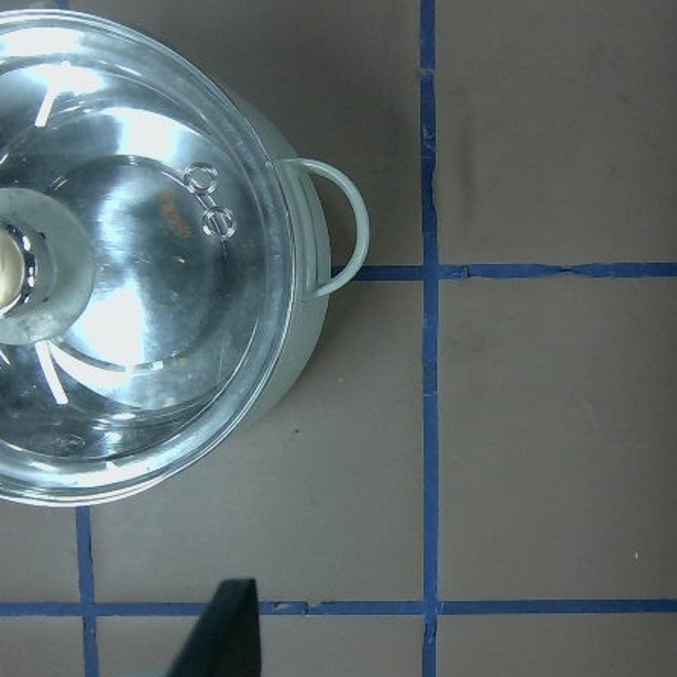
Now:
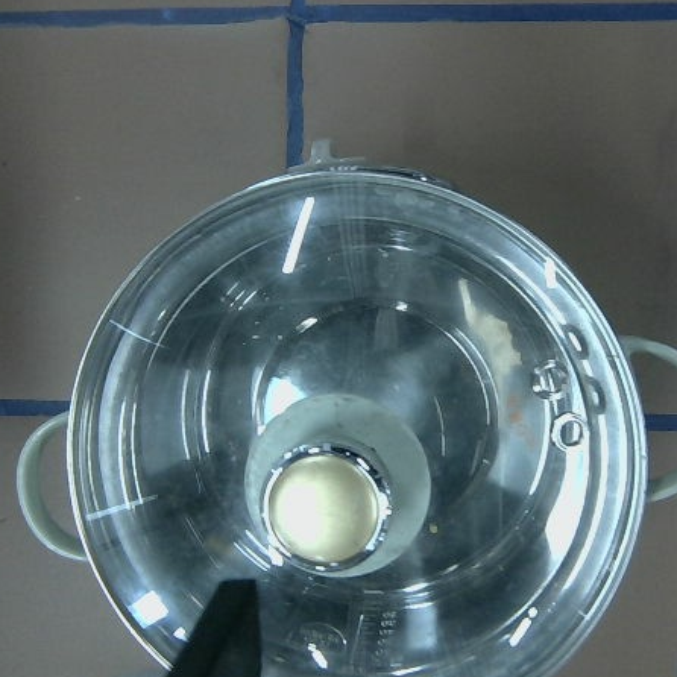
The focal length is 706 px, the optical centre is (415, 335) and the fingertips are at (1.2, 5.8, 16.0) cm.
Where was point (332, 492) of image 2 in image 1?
out of view
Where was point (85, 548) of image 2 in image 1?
out of view
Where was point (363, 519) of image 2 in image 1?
[12, 282]
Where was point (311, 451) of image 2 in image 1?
out of view
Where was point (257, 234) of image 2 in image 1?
out of view
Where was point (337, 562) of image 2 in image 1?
out of view
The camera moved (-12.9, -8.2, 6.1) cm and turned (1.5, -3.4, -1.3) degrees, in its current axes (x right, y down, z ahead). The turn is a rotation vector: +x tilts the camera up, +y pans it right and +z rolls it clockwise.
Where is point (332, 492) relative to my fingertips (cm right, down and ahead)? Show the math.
Match in image 1: out of view, so can't triangulate
Depth ≈ 23.4 cm
Right of the camera = (x - centre x) × depth / focal length = (332 - 415) × 23.4 / 706 = -2.8 cm
Down from the camera = (y - centre y) × depth / focal length = (492 - 335) × 23.4 / 706 = 5.2 cm
Offset = (right, down, depth) - fingertips = (-2.8, 5.2, 23.4) - (1.2, 5.8, 16.0) = (-4.0, -0.6, 7.4) cm
Would the fingertips close on that exact spot? no
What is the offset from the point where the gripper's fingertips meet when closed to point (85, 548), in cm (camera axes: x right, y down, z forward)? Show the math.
Match in image 1: out of view, so can't triangulate
Depth ≈ 29.9 cm
Right of the camera = (x - centre x) × depth / focal length = (85 - 415) × 29.9 / 706 = -14.0 cm
Down from the camera = (y - centre y) × depth / focal length = (548 - 335) × 29.9 / 706 = 9.0 cm
Offset = (right, down, depth) - fingertips = (-14.0, 9.0, 29.9) - (1.2, 5.8, 16.0) = (-15.2, 3.2, 13.9) cm
Would the fingertips close on that exact spot? no
